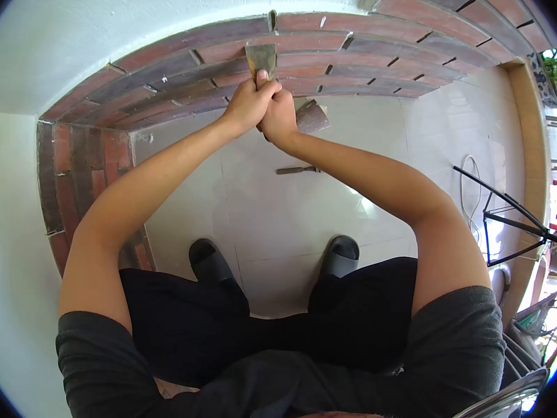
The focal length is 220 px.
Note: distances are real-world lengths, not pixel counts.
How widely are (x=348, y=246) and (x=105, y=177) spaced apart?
29.50 inches

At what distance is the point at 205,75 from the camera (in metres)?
0.352

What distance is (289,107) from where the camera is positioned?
1.102 feet

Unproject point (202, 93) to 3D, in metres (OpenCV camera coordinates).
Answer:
(-0.179, -0.275, 0.435)

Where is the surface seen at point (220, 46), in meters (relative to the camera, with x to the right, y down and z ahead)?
(-0.088, -0.251, 0.253)

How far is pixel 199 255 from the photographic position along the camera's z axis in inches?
25.24

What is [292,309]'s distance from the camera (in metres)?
0.636

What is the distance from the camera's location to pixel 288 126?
1.098 ft

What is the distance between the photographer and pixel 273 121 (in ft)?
1.066

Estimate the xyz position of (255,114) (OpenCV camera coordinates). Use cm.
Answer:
(-3.5, -14.4, 30.6)

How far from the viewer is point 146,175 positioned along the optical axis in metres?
0.250

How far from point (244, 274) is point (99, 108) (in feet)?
2.072

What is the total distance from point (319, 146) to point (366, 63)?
0.234 meters

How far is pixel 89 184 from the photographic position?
395 millimetres

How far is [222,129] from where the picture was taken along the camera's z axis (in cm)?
29.3

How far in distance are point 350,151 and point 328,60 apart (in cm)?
20.6

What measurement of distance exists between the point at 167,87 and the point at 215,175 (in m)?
0.301
